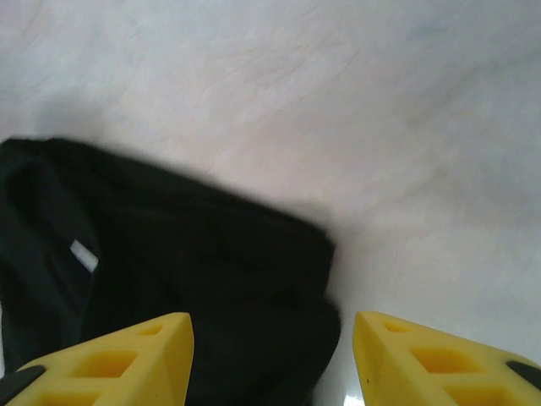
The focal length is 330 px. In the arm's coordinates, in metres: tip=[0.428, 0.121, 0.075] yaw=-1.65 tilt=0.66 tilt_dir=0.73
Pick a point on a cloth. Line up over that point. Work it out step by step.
Cloth: pixel (172, 243)
Going straight down, the gripper lands at: (341, 280)
Gap right in the image ≈ -0.085 m
Gap up in the image ≈ 0.013 m
Image right, in the arm's axes = (cos(yaw), sin(yaw)) = (cos(-1.65), sin(-1.65)) = (-0.079, -0.997)
Image up, in the arm's axes = (-sin(yaw), cos(yaw)) = (0.997, -0.079)
Move = gap right × image right + gap up × image up = -0.085 × (-0.079, -0.997) + 0.013 × (0.997, -0.079) = (0.020, 0.084) m
Target = tip + move = (0.428, 0.121) + (0.020, 0.084) = (0.448, 0.205) m
Length of the move = √(0.020² + 0.084²) = 0.086 m
Lined up before the move (within 0.02 m)? 0.086 ≥ 0.02, so no
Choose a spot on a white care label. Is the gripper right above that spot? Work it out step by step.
White care label: pixel (87, 258)
Going straight down, the gripper lands at: (341, 280)
Gap right in the image ≈ -0.137 m
Gap up in the image ≈ 0.003 m
Image right, in the arm's axes = (cos(yaw), sin(yaw)) = (cos(-1.65), sin(-1.65)) = (-0.079, -0.997)
Image up, in the arm's axes = (-sin(yaw), cos(yaw)) = (0.997, -0.079)
Move = gap right × image right + gap up × image up = -0.137 × (-0.079, -0.997) + 0.003 × (0.997, -0.079) = (0.014, 0.136) m
Target = tip + move = (0.428, 0.121) + (0.014, 0.136) = (0.442, 0.257) m
Length of the move = √(0.014² + 0.136²) = 0.137 m
Lined up (within 0.02 m)? 0.137 ≥ 0.02, so no
